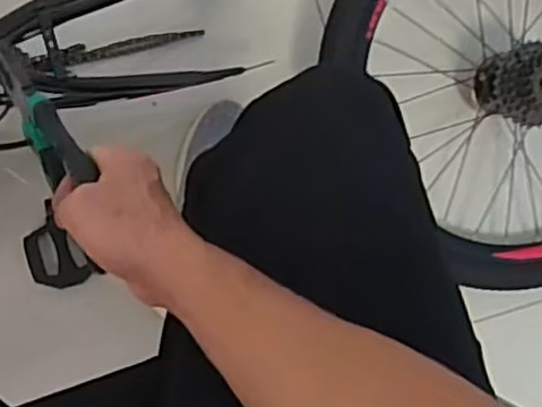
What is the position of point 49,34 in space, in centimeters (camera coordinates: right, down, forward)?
(-21.3, -16.0, 68.6)

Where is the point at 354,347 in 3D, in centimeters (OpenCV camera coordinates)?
(3.9, 7.3, 39.7)

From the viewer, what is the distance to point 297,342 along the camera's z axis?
1.328 ft

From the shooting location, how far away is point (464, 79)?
1.048 m

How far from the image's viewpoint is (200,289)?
43.1cm

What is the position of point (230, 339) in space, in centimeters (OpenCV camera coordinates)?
(-2.5, 7.6, 42.2)

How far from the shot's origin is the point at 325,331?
40.6 centimetres

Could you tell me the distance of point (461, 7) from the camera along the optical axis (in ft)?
3.330

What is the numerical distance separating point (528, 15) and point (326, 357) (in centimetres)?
75.0

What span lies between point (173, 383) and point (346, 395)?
0.153 metres

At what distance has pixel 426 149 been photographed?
3.494 ft

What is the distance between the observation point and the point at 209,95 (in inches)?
38.74

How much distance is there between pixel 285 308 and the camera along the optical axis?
0.417 meters

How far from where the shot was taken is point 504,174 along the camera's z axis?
1065 millimetres

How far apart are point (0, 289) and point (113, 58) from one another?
0.341 m
